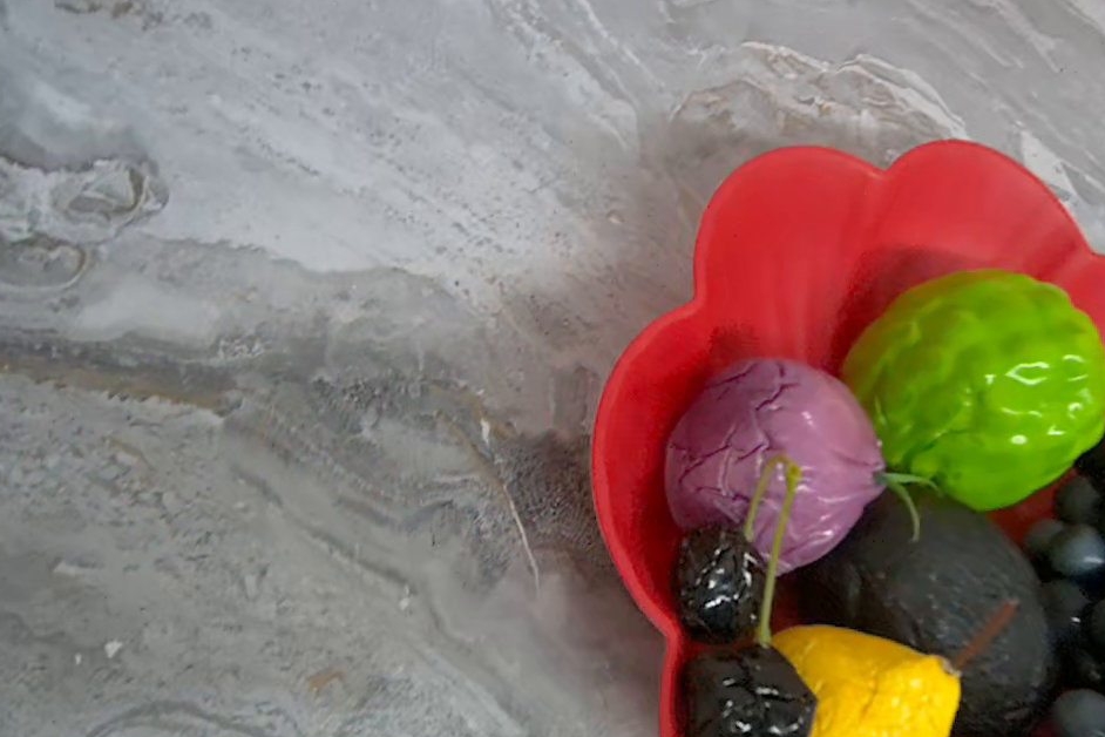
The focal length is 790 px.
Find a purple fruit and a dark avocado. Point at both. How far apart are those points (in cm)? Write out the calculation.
Purple fruit: at (764, 454), depth ~ 20.5 cm
Dark avocado: at (946, 601), depth ~ 21.6 cm
Offset in the image plane ~ 6.4 cm
Depth offset = 21.6 - 20.5 = 1.1 cm
Total distance = sqrt(offset in the image plane**2 + depth offset**2) = sqrt(6.4**2 + 1.1**2) = 6.5 cm
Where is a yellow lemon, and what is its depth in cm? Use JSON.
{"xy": [860, 734], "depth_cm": 19.3}
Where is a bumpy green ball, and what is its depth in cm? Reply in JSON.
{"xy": [977, 387], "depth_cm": 23.0}
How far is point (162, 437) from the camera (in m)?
0.21
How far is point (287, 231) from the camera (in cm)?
23.9
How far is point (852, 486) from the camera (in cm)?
20.9
